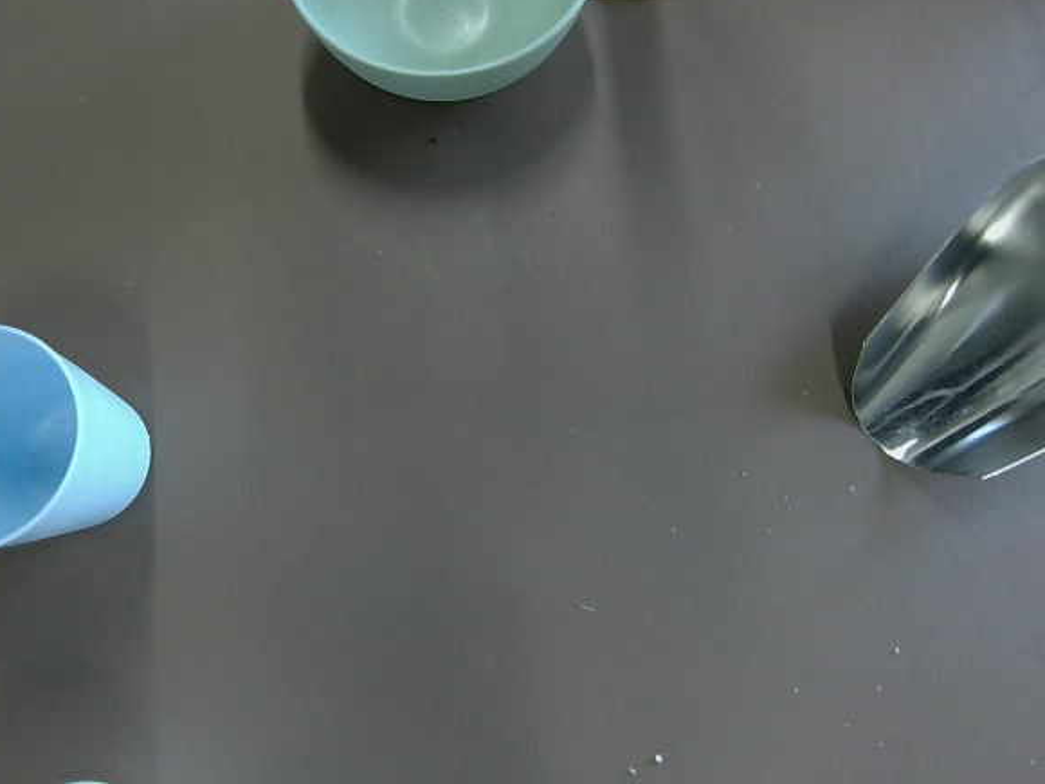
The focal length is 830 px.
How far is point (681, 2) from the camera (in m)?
0.395
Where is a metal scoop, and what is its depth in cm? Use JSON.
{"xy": [955, 370], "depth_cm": 32.5}
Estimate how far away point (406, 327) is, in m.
0.362
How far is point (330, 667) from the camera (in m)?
0.330
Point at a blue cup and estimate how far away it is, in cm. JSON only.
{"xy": [11, 442], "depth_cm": 34.7}
